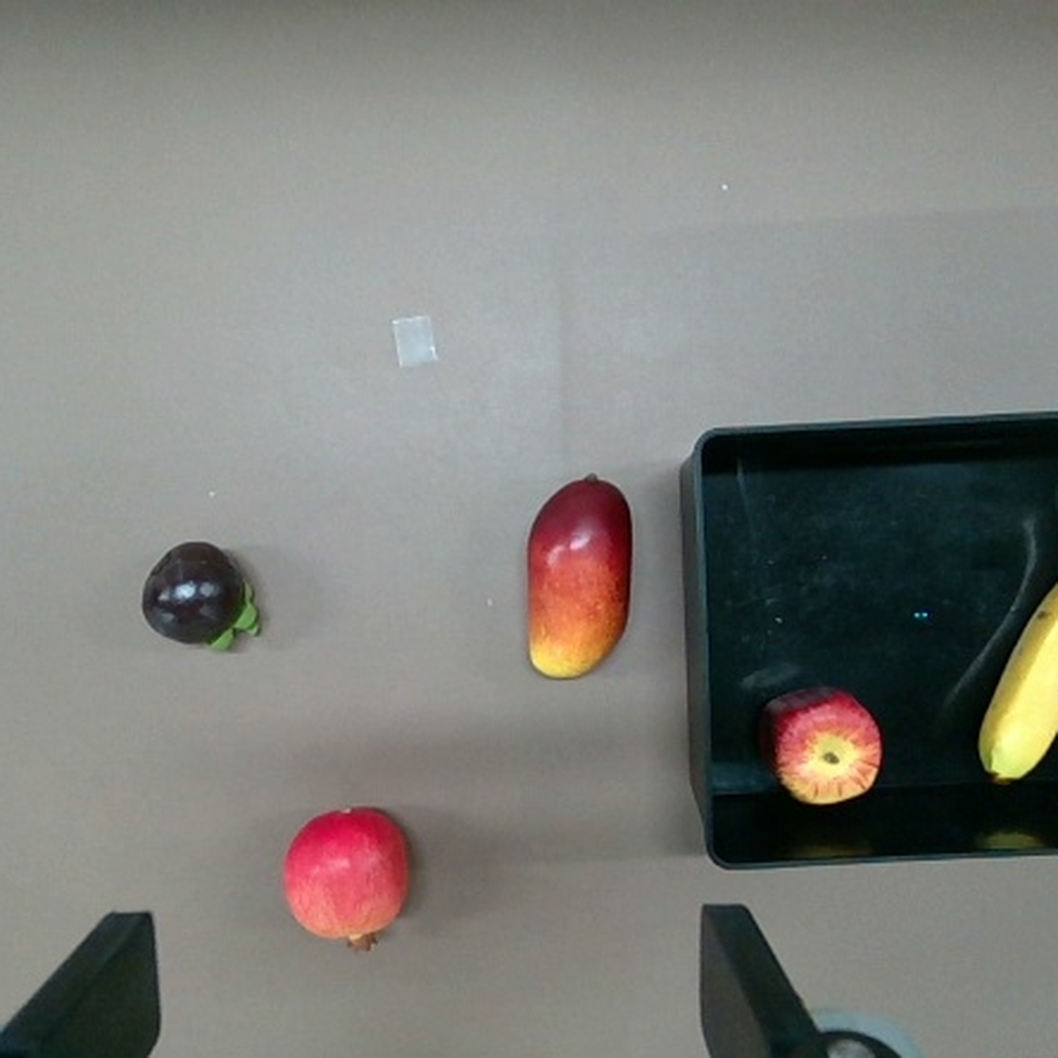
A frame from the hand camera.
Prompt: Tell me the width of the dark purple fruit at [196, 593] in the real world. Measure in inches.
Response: about 2.3 in

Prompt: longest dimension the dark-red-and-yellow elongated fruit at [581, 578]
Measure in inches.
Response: about 4.6 in

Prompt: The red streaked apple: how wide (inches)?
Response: about 2.5 in

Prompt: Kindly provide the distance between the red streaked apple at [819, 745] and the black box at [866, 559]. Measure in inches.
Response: about 5.2 in

